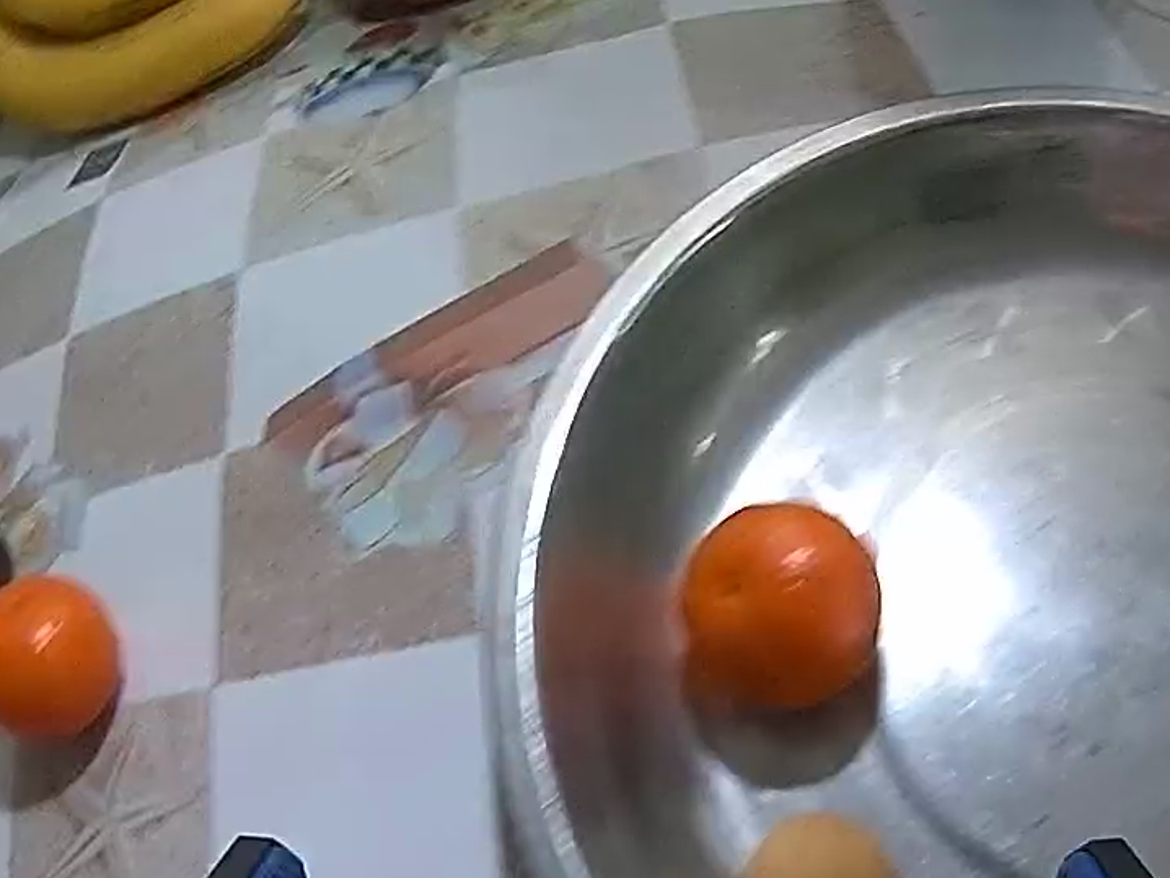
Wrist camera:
[request] Edge to edge, how wide is the orange near <781, 583> (cm)?
[reply] Around 3.3 cm.
[request] How far back from the lens is the orange near <781, 583> (cm)?
[reply] Around 16.3 cm.
